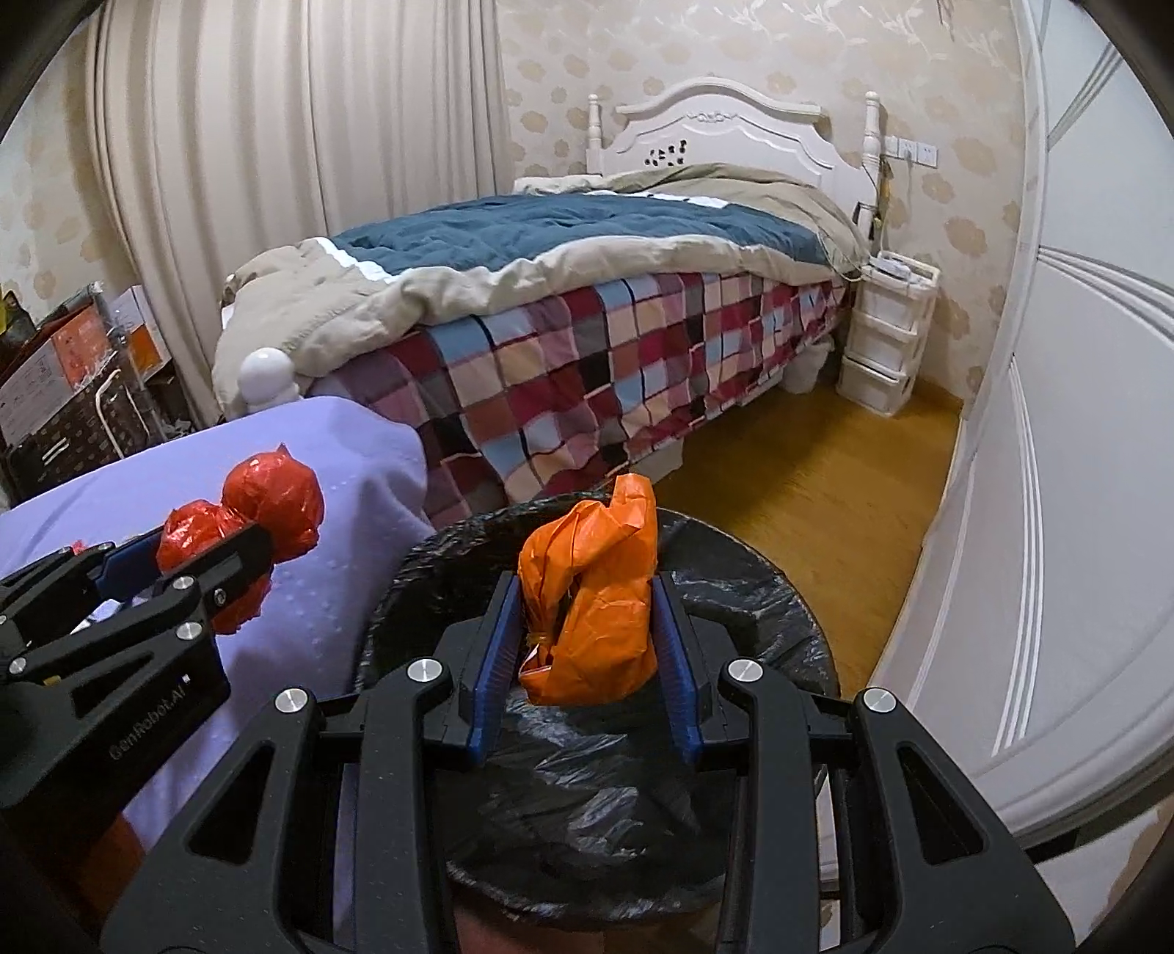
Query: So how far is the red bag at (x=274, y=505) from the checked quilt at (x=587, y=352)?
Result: 23 inches
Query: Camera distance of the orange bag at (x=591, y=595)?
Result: 4 inches
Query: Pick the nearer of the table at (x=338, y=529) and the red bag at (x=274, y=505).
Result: the red bag
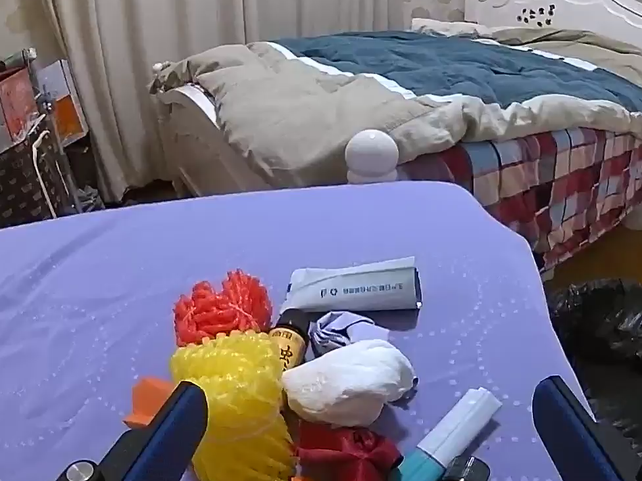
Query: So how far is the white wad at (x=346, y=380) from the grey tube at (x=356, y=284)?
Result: 4 inches
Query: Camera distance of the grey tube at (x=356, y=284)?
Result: 10 inches
